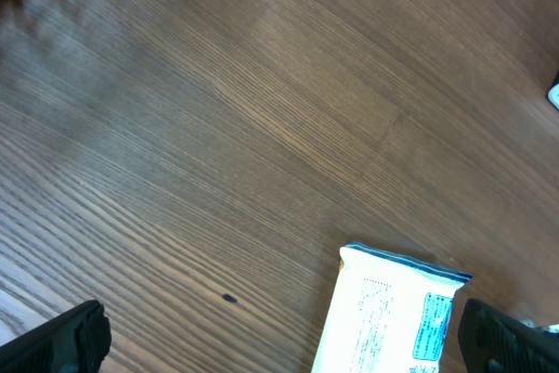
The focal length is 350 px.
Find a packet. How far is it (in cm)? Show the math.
Location: (390, 307)
Edge pixels: (328, 314), (444, 342)
Span in the image = √((444 − 328)² + (342 − 314)²) = 119 px
True span ≈ 11.6 cm
Distance = focal length × true span / span in the image = 350 × 11.6 / 119 = 34.1 cm
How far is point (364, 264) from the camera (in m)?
0.321
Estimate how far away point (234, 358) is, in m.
0.300
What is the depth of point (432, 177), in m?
0.365
